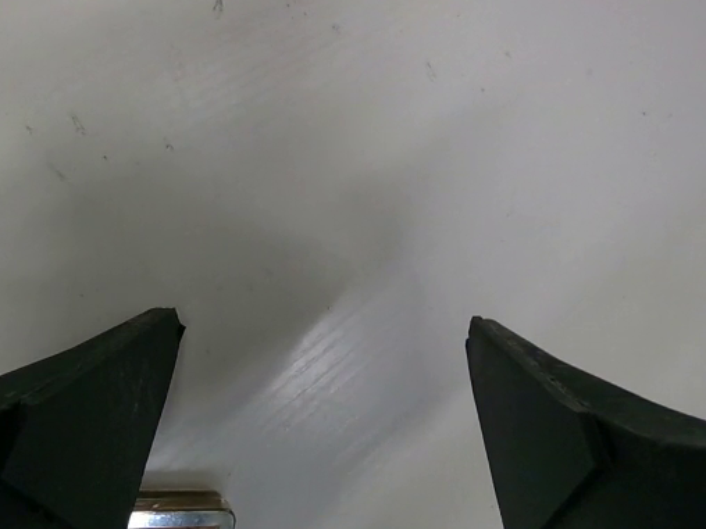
(1) Which one is farther, camera-wise: the point at [95, 444] or the point at [227, 261]?
Solution: The point at [227, 261].
(2) Which one is farther, camera-wise: the point at [537, 371] or the point at [381, 504]?
Solution: The point at [381, 504].
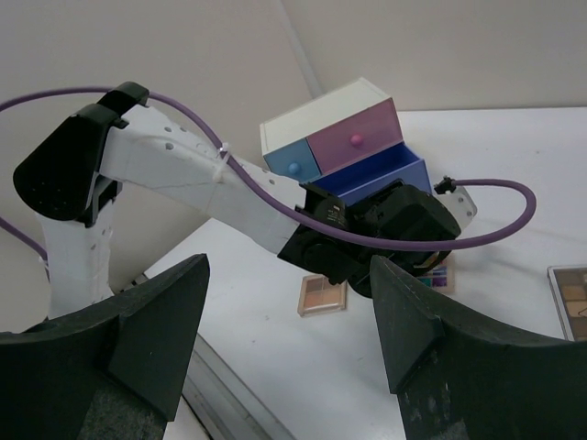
(3) Which one is farther, camera-wise: the point at [273, 93] or the point at [449, 327]?
Solution: The point at [273, 93].
(4) Which one is farther, camera-wise: the point at [470, 175] or the point at [98, 33]?
Solution: The point at [98, 33].
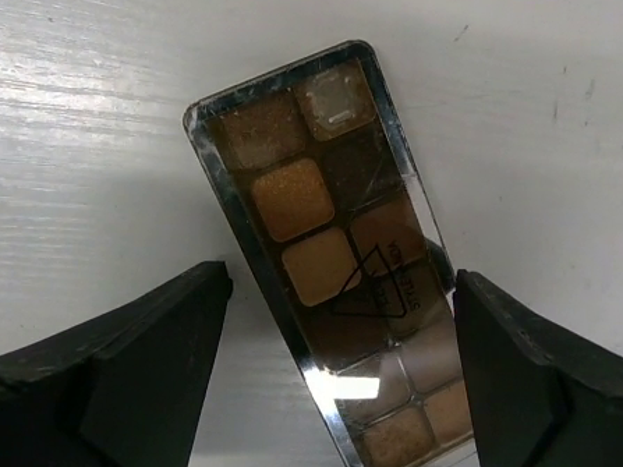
(5) Which one is farther, camera-wise: the point at [55, 399] or the point at [305, 286]?
Solution: The point at [305, 286].
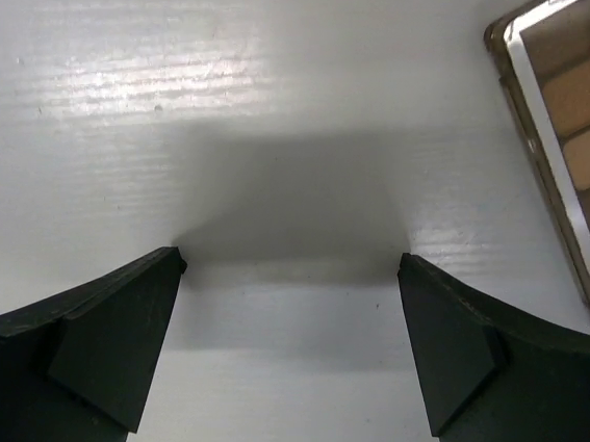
(6) Which one is farther, camera-wise: the point at [488, 270] or the point at [308, 9]?
Solution: The point at [488, 270].
